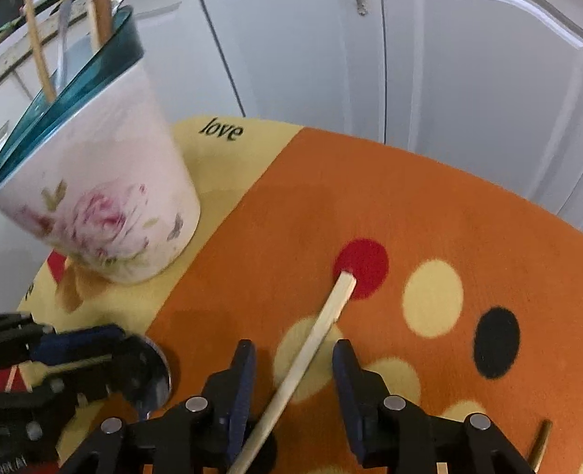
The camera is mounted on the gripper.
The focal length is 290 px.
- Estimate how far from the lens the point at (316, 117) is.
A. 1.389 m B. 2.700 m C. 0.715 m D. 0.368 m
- C
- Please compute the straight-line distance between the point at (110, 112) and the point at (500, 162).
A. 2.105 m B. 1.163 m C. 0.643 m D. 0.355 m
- C
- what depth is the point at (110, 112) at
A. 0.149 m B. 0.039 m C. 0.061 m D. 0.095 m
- D
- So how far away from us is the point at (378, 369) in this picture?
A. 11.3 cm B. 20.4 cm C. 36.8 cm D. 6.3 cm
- A
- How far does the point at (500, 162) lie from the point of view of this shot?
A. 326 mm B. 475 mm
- B
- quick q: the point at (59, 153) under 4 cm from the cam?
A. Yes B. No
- B
